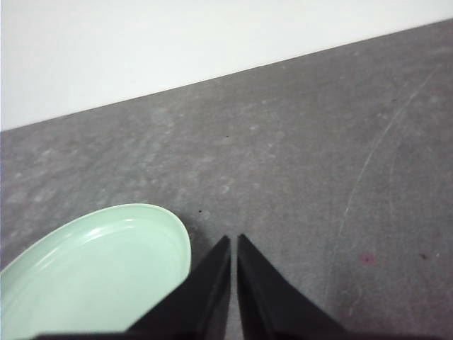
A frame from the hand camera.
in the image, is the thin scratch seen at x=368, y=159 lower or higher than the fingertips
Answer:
higher
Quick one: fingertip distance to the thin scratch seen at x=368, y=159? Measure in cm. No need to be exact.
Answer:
26 centimetres
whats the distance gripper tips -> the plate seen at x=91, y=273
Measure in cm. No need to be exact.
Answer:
23 centimetres
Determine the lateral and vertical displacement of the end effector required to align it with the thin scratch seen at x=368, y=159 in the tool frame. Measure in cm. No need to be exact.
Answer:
14 centimetres right, 4 centimetres down
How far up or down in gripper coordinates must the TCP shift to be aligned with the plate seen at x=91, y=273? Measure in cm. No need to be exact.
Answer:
13 centimetres down
